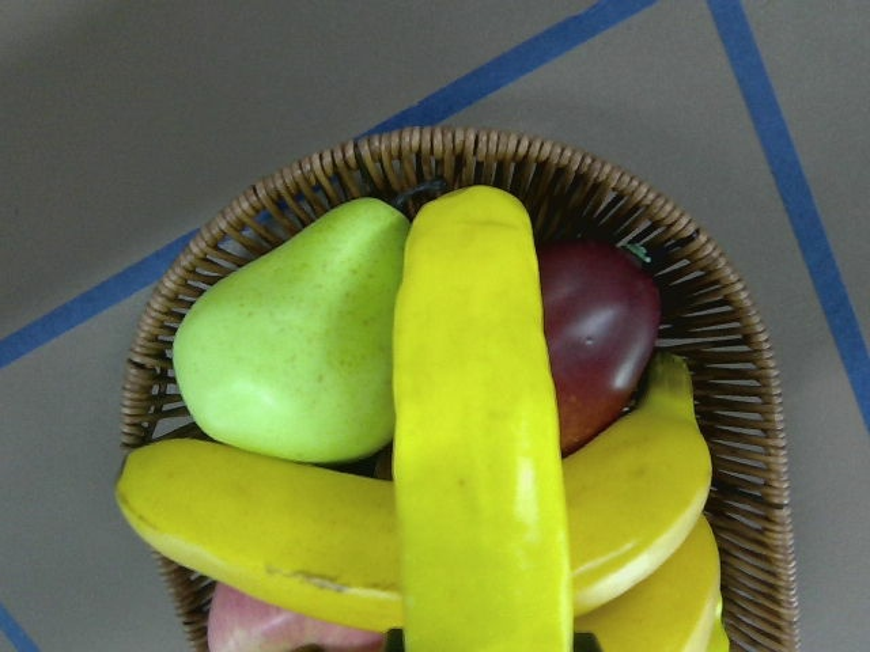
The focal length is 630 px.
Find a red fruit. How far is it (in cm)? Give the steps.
Position in the image: (602, 311)
Edges: (592, 241), (615, 419)
Size in the image = √((615 - 592)² + (419 - 241)²) = 179 px
Physical size ≈ 5.5 cm
Distance = focal length × physical size / size in the image = 630 × 5.5 / 179 = 19.4 cm
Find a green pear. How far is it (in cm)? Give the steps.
Position in the image: (282, 353)
Edges: (278, 457), (294, 237)
Size in the image = √((294 - 278)² + (457 - 237)²) = 221 px
Physical size ≈ 6.6 cm
Distance = focal length × physical size / size in the image = 630 × 6.6 / 221 = 18.8 cm
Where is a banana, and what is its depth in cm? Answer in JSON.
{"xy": [666, 614], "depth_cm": 17.5}
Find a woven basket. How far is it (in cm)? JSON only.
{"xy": [575, 196], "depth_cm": 20.4}
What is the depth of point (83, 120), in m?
0.233
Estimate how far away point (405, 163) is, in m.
0.198
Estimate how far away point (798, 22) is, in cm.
21.2
